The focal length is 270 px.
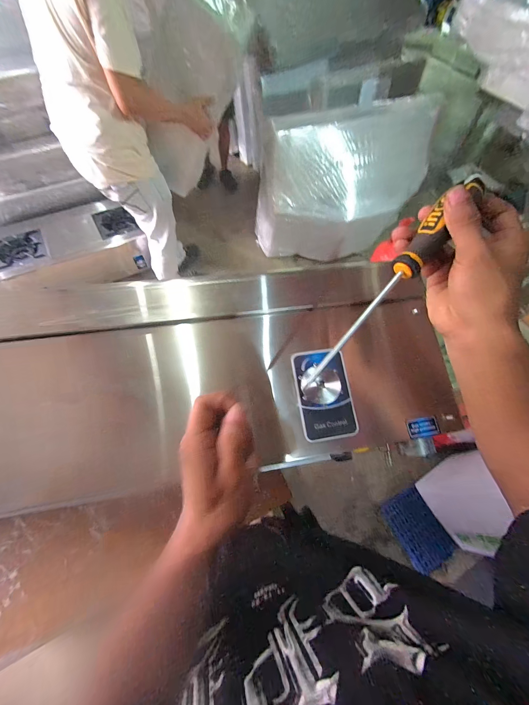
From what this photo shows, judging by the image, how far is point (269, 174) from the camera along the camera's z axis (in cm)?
170.9

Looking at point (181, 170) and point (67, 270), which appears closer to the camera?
point (181, 170)

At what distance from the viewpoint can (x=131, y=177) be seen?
1165mm

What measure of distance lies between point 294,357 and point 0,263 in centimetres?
222.9

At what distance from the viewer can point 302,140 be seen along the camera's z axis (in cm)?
158.9

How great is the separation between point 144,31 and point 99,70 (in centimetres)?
25.6

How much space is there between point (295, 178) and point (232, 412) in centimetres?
189.3

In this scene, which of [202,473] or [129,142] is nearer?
[202,473]

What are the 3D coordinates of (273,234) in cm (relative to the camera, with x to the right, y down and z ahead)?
(6.5, -89.5, 201.4)

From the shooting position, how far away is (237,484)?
21.9 cm

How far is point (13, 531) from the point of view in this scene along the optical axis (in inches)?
24.30

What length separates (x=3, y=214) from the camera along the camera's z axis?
179.8 cm

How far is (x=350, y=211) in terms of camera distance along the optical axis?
6.559ft

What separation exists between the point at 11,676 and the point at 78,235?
2.466m

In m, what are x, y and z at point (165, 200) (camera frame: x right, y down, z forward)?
(-0.494, -0.758, 1.320)

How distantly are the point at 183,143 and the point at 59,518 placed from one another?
1.569 m

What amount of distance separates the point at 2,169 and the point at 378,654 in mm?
2710

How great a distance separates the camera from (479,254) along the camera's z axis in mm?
222

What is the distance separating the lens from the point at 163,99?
44.93 inches

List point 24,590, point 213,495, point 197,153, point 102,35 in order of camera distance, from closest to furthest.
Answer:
1. point 213,495
2. point 24,590
3. point 102,35
4. point 197,153

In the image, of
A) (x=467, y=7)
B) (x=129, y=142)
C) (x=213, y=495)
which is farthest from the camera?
(x=467, y=7)

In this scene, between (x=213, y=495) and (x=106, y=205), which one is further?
(x=106, y=205)

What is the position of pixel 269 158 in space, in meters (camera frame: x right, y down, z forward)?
(0.033, -1.188, 1.625)
